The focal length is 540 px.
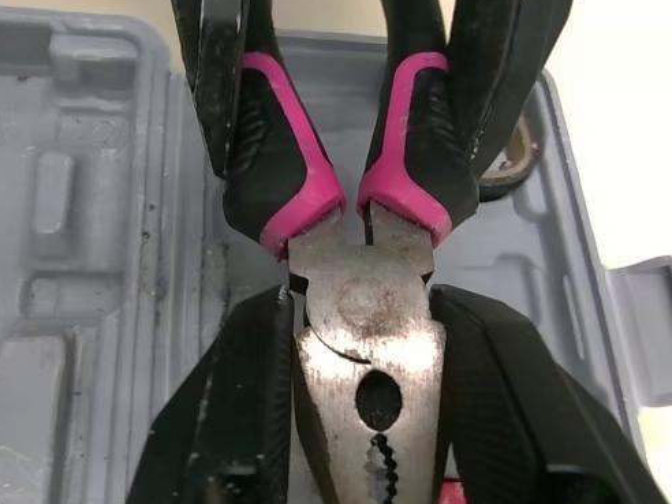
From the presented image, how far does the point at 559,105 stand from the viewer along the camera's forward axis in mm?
176

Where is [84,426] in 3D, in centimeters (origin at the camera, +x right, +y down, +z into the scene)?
(-5.8, 4.0, 12.0)

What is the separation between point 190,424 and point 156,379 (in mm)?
66

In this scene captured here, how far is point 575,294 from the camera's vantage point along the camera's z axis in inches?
6.17

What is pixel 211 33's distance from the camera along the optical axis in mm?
82

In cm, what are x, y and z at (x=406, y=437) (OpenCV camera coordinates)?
(1.0, 2.7, 7.8)

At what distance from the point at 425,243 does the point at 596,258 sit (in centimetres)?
8.9

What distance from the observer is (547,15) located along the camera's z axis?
0.307 feet

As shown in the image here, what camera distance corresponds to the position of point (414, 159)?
96 mm

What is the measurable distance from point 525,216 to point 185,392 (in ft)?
0.417

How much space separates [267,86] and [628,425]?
0.126 m

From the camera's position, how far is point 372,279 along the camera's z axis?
89mm

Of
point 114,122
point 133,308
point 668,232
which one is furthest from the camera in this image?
point 668,232

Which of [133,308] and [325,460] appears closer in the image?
[325,460]

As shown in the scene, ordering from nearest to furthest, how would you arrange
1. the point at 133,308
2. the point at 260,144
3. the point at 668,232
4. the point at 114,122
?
1. the point at 260,144
2. the point at 133,308
3. the point at 114,122
4. the point at 668,232

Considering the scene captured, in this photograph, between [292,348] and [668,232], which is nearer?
[292,348]

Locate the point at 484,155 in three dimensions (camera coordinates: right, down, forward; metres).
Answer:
(0.028, -0.019, 0.103)

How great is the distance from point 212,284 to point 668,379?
0.124 metres

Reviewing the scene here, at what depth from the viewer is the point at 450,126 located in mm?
103

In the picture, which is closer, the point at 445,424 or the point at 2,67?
the point at 445,424

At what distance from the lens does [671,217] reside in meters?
0.187

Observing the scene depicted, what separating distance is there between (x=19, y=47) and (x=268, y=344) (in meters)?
0.135

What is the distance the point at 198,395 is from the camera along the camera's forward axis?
70mm
